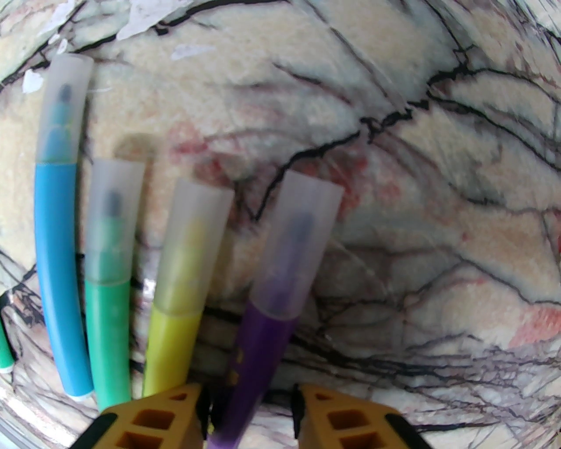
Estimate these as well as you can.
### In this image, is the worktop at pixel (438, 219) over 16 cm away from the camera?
No.

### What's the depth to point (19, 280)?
9.7 cm.

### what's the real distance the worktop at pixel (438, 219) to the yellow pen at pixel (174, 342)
8.6 cm.

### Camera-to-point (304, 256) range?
7.1 cm.

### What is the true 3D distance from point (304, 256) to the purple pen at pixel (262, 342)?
2.6 cm.

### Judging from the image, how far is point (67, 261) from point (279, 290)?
6.9 cm.

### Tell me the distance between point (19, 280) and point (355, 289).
13.5 cm.

